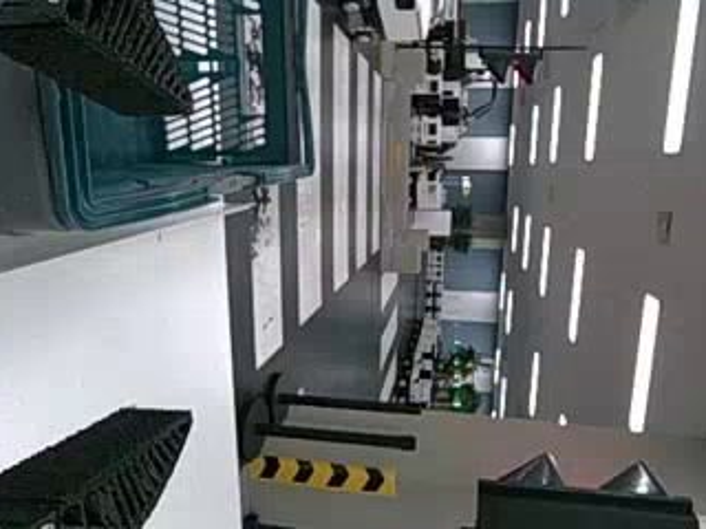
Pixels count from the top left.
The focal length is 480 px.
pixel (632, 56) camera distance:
454.3 cm
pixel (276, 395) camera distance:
290.9 cm
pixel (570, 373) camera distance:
624.2 cm
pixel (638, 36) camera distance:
440.0 cm
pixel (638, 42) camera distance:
439.1 cm
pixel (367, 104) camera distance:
527.0 cm
